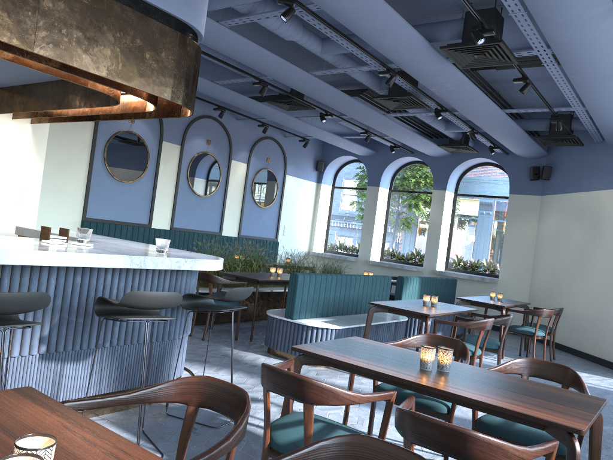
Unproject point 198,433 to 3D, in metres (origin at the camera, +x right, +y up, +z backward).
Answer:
(-0.70, -1.32, -3.45)

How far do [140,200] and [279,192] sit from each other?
371cm

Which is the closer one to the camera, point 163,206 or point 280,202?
point 163,206

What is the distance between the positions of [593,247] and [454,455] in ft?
25.7

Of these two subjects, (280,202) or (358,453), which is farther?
(280,202)

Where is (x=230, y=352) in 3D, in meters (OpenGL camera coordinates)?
(-0.83, -1.33, -5.76)

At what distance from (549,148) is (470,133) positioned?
90.0 inches

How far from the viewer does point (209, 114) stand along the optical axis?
10.1 meters

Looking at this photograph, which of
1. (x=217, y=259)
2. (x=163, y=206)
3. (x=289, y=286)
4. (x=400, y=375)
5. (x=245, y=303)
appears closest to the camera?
(x=400, y=375)

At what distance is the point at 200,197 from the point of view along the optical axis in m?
10.1

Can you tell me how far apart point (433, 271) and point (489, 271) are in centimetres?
114

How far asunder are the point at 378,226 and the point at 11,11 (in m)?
9.98

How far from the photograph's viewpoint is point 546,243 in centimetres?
972

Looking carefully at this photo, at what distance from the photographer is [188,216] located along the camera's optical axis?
32.5 ft

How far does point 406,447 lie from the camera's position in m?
1.93

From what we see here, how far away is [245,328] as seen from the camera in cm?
725

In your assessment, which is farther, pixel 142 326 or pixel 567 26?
pixel 567 26

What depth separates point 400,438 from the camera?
3.82 metres

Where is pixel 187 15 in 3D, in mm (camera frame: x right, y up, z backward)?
(-867, 1566, -3873)

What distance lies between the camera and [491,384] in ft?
8.54

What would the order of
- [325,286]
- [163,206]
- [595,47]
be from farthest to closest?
1. [163,206]
2. [325,286]
3. [595,47]

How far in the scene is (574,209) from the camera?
904 cm

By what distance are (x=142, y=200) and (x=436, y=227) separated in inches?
235
